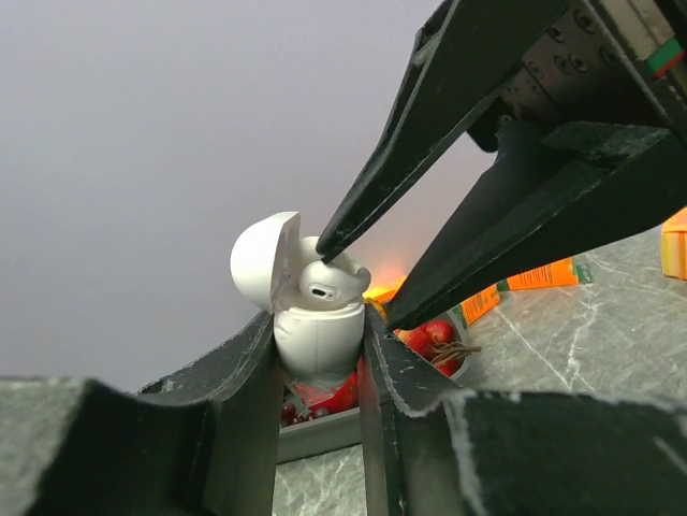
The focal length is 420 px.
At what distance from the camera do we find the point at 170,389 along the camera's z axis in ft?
0.240

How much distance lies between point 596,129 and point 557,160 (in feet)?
0.048

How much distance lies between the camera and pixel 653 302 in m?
0.596

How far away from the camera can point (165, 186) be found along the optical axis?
2.119ft

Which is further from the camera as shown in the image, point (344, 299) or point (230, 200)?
point (230, 200)

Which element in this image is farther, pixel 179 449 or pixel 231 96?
pixel 231 96

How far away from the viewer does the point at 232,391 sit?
72 mm

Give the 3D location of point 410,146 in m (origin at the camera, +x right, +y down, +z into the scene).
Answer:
(0.016, -0.027, 0.098)

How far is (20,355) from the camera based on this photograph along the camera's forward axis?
646 mm

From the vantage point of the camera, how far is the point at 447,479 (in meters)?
0.035

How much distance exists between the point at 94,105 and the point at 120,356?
0.391m

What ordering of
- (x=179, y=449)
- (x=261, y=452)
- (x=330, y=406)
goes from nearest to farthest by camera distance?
(x=179, y=449), (x=261, y=452), (x=330, y=406)

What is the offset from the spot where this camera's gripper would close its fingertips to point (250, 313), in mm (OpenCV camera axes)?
(-154, 74, 586)

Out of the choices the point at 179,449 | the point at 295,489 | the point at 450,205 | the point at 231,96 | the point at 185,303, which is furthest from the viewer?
the point at 450,205

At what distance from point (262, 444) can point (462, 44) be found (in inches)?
3.85

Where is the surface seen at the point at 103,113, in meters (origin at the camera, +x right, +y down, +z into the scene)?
(-0.343, -0.212, 0.599)

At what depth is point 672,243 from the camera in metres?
0.612

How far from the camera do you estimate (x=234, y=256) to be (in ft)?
0.346

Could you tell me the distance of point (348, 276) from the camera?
11.2cm

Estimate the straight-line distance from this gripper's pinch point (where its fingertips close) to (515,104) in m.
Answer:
0.103

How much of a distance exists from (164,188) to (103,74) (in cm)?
17.4

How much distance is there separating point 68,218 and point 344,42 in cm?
50.0

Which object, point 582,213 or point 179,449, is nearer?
point 179,449

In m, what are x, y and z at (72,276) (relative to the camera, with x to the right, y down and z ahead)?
(-0.414, 0.025, 0.640)

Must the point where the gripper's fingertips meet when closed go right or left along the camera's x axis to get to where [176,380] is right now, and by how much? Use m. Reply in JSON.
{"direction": "left", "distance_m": 0.026}

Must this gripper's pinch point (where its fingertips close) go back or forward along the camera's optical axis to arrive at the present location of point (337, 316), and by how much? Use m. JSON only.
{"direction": "back", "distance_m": 0.046}

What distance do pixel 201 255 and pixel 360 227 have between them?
0.625 m
